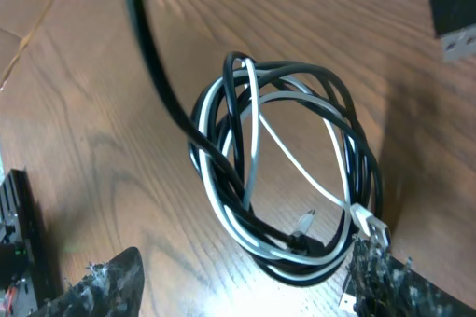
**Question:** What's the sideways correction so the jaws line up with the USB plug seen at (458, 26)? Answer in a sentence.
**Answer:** The side-to-side move that centers the gripper on the USB plug seen at (458, 26) is 15.5 cm to the right.

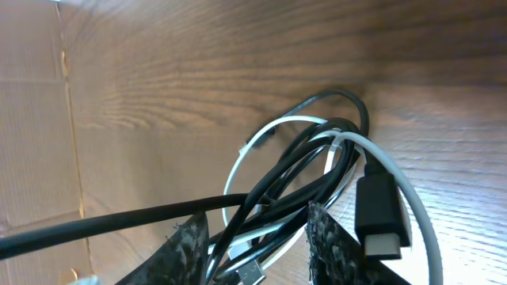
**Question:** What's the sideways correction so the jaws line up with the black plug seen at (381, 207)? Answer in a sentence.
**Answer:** The side-to-side move that centers the gripper on the black plug seen at (381, 207) is 4.1 cm to the right.

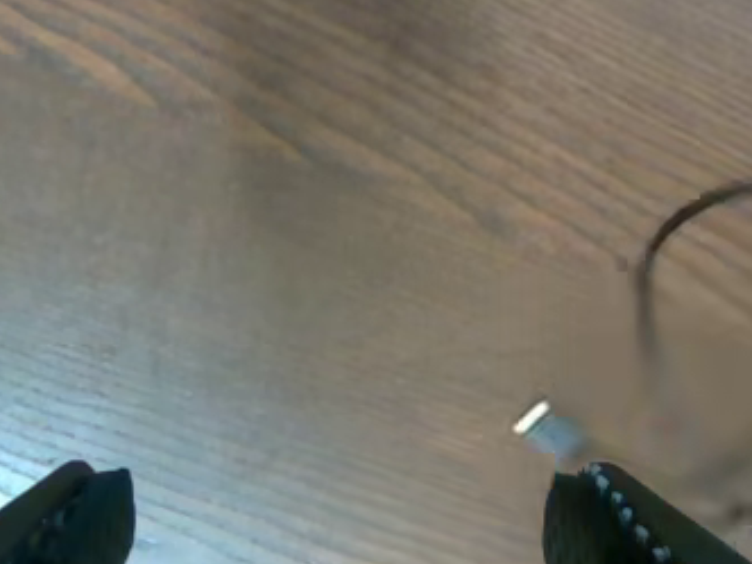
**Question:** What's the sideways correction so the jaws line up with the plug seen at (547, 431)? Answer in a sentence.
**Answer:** The side-to-side move that centers the gripper on the plug seen at (547, 431) is 10.2 cm to the right.

